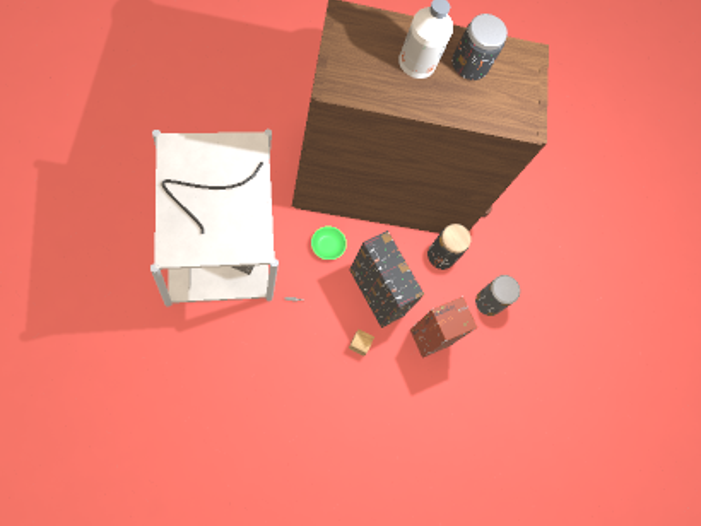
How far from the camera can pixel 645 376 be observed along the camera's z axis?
5.340ft

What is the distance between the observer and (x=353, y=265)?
1.556m

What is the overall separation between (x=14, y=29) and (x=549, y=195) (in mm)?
1353

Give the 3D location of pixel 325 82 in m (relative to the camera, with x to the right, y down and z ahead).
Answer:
(-0.042, -0.306, 1.170)

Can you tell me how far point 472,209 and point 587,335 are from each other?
43.4cm

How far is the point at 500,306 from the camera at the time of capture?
1.528m

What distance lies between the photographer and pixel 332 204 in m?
1.571

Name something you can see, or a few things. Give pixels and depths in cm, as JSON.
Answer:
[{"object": "box", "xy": [385, 279], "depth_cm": 139.8}, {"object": "jar", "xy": [448, 246], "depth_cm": 150.8}, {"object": "bowl", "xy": [329, 243], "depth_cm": 160.8}, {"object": "can", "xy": [498, 296], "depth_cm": 150.3}]

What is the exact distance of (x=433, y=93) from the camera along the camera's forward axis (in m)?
1.195

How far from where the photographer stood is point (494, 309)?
5.115ft

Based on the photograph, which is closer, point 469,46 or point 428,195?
point 469,46

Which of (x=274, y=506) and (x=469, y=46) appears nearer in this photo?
(x=469, y=46)

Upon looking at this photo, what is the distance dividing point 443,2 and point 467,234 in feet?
1.926

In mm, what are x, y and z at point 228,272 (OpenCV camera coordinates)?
(-266, 19, 1548)

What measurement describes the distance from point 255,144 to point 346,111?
0.265 m

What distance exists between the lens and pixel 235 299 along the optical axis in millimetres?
1544

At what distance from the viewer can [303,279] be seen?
157.9cm
